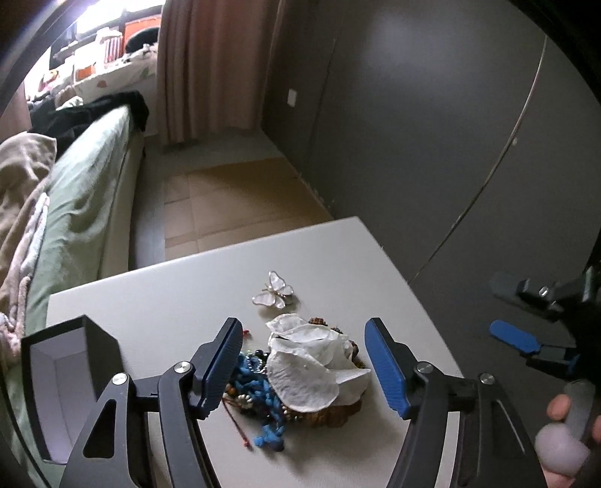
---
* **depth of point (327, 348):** 14.9 centimetres
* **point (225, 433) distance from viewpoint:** 13.9 centimetres
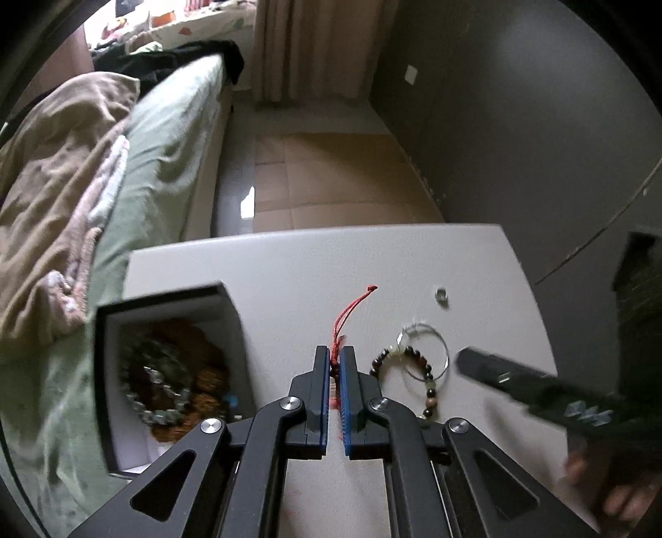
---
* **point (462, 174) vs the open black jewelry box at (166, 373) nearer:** The open black jewelry box at (166, 373)
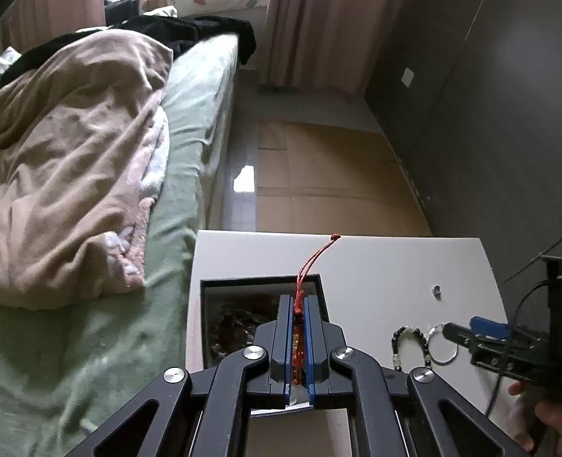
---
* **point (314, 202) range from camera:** 93.8 centimetres
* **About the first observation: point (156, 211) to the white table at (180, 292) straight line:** 86.1 centimetres
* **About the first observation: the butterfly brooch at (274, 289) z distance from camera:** 22.5 centimetres
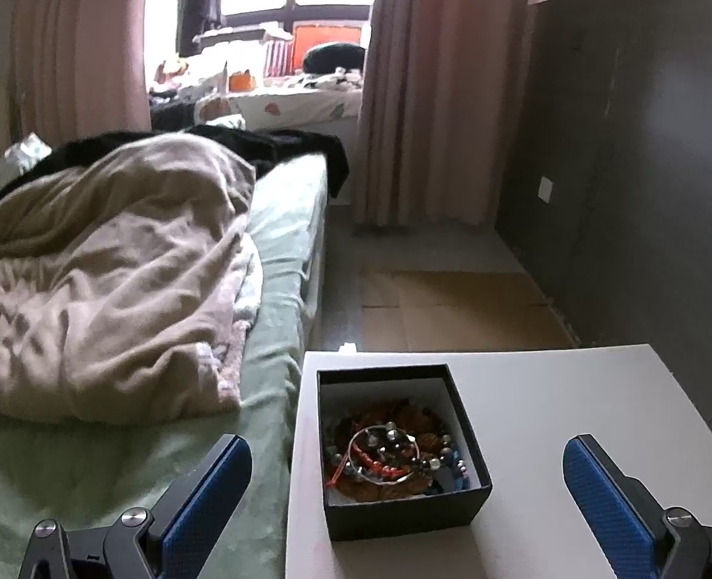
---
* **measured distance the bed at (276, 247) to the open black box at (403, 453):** 45.1 centimetres
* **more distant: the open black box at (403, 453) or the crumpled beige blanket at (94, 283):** The crumpled beige blanket
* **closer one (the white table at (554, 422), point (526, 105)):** The white table at (554, 422)
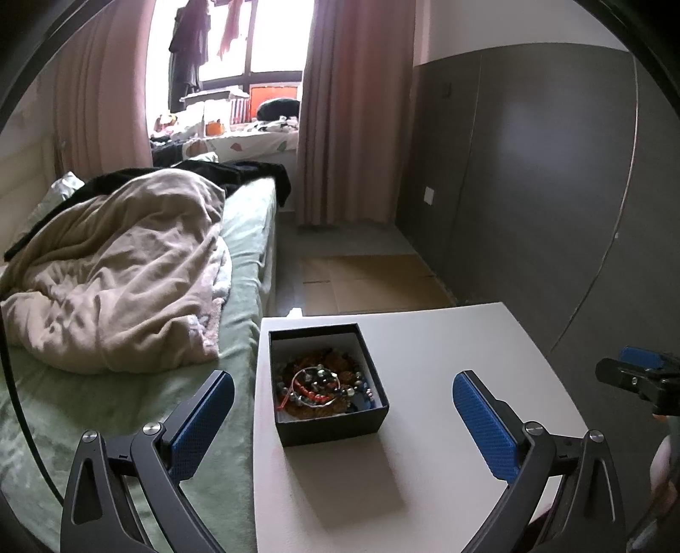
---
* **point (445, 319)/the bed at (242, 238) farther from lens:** The bed at (242, 238)
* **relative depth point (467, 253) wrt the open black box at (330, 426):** 83.1 centimetres
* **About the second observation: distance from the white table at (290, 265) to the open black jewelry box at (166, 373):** 13.5 centimetres
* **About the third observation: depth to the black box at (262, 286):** 22.2 centimetres
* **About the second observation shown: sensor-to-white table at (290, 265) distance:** 21.9 centimetres
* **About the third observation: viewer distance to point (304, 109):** 130.0 centimetres
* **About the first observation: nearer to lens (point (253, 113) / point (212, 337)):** Point (212, 337)
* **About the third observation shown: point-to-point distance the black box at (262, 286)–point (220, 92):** 55.5 centimetres
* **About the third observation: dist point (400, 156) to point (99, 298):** 128.6 centimetres
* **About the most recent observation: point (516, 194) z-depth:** 71.2 centimetres
